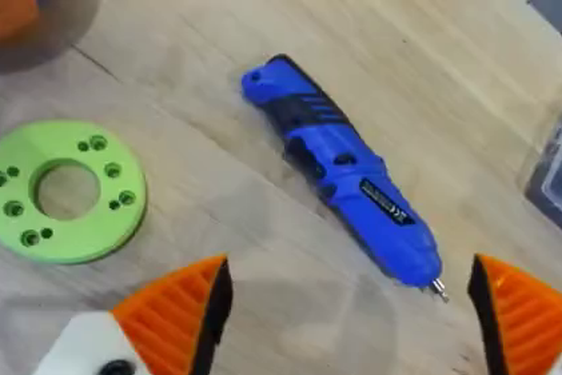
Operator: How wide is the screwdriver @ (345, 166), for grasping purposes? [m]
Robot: About 0.054 metres, judging by the image.
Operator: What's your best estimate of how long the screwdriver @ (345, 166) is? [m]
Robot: I'd put the screwdriver @ (345, 166) at 0.226 metres.
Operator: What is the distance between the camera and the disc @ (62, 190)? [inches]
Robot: Estimated at 12.1 inches.
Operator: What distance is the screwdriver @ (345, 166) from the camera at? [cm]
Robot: The screwdriver @ (345, 166) sits about 35.0 centimetres away.
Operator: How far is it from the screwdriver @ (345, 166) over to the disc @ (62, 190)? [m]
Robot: Best guess: 0.184 metres.
